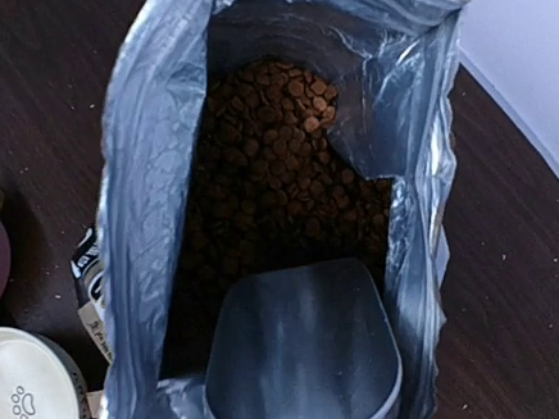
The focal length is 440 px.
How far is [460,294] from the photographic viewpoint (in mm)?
422

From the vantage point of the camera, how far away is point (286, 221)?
0.217 metres

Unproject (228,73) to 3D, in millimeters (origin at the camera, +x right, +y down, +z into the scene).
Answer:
(-28, -74, 228)

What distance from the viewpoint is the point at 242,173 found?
0.708 feet

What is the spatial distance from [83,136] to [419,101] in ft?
1.176

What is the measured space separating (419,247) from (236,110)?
12.6cm

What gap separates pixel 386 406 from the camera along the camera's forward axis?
102 millimetres

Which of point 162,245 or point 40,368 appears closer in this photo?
point 162,245

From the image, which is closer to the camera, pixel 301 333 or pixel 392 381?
pixel 392 381

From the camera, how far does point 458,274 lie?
42.8 centimetres

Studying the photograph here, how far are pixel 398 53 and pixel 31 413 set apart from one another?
1.213 ft

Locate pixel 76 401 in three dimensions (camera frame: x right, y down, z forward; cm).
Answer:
(-15.4, 14.4, 28.2)

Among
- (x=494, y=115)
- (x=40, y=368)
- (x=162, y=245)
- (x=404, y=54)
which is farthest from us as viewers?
(x=494, y=115)

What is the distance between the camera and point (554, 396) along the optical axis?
0.404 metres

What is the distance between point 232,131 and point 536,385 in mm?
436

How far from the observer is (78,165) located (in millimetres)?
394

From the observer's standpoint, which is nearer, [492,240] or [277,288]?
[277,288]

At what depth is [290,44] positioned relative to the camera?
0.208 m

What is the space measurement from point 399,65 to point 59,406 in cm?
34.3

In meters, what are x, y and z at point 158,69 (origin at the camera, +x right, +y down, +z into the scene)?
(-0.035, -0.040, 0.118)

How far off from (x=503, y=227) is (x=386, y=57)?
369 millimetres

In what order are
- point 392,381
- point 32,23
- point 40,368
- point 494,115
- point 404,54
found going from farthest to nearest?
point 494,115, point 32,23, point 40,368, point 404,54, point 392,381

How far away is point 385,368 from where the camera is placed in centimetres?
11.4
